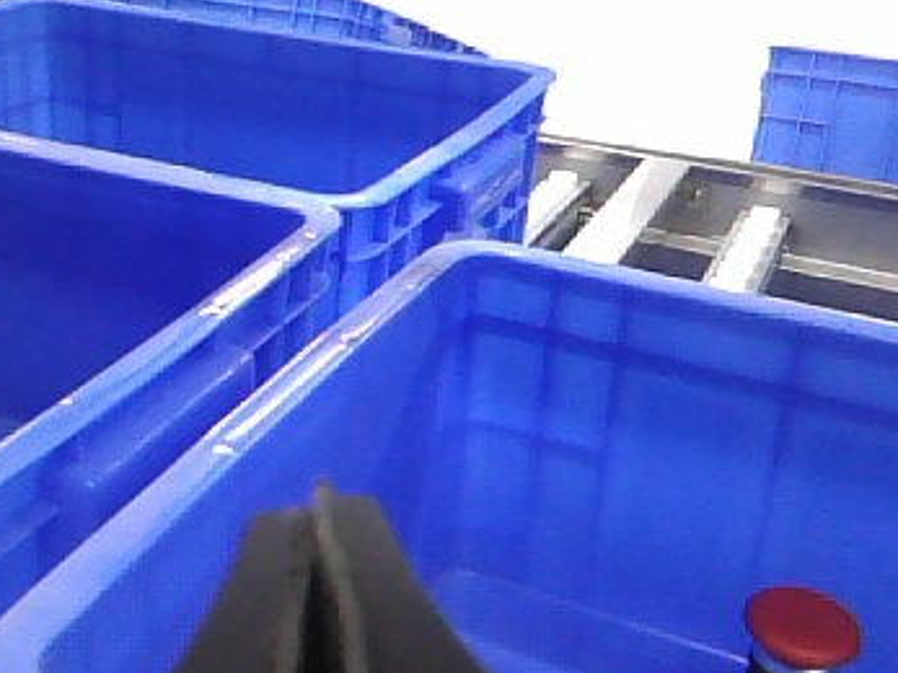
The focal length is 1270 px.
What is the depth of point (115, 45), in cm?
97.6
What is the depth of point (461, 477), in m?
0.563
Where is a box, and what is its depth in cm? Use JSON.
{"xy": [86, 86], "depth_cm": 99.7}
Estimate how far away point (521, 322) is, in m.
0.532
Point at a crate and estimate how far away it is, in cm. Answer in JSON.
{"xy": [6, 322], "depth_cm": 66.7}
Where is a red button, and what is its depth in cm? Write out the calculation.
Location: (806, 630)
Edges: (749, 628), (860, 628)
Span in the image = 860 - 749 = 111 px
Physical span: about 3.8 cm
Depth = focal length * physical span / span in the image = 1270 * 3.8 / 111 = 43.5 cm
